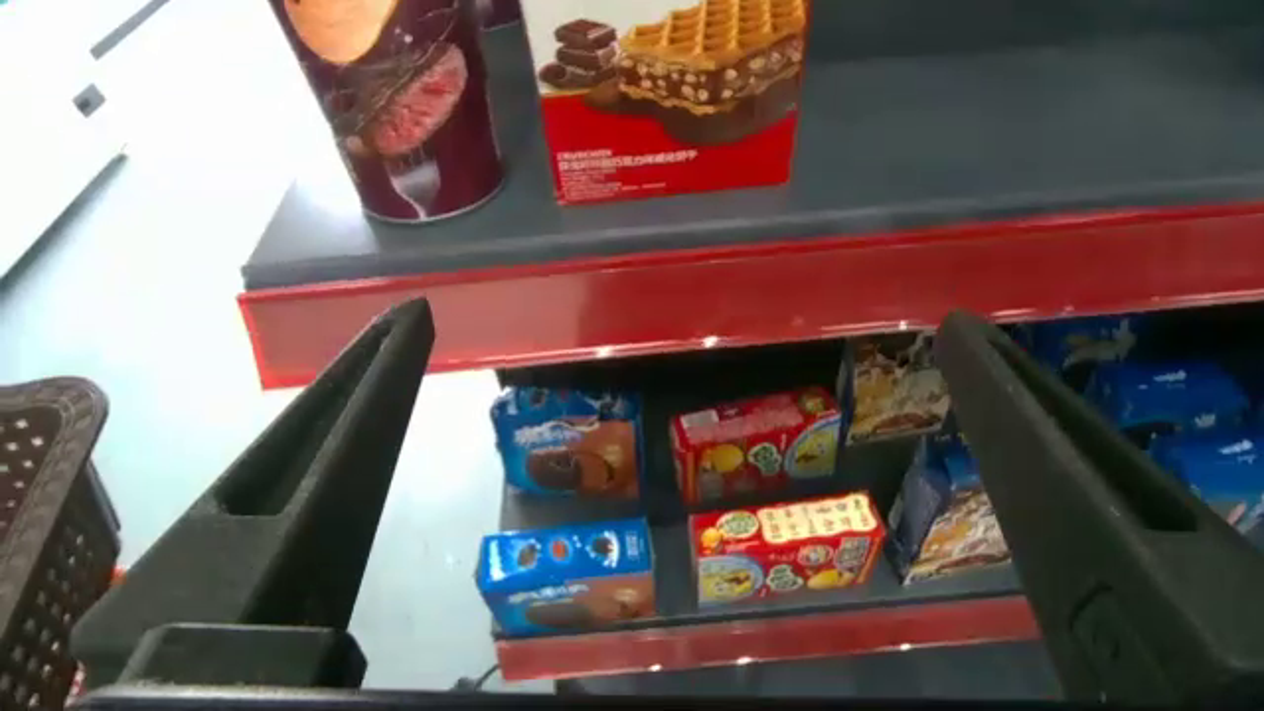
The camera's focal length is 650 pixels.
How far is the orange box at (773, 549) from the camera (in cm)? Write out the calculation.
Actual size ≈ 14.8 cm
Endpoints: (696, 560), (884, 535)
Size in the image = sqrt((884 - 696)^2 + (560 - 535)^2) = 190 px
Distance from the camera = focal length * actual size / size in the image = 650 * 14.8 / 190 = 50.6 cm
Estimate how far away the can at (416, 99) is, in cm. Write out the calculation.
Actual size ≈ 6.0 cm
Endpoints: (326, 114), (486, 89)
Size in the image = sqrt((486 - 326)^2 + (114 - 89)^2) = 162 px
Distance from the camera = focal length * actual size / size in the image = 650 * 6.0 / 162 = 24.1 cm
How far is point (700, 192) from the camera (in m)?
0.262
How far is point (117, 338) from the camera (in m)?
1.859
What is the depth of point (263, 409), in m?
1.631
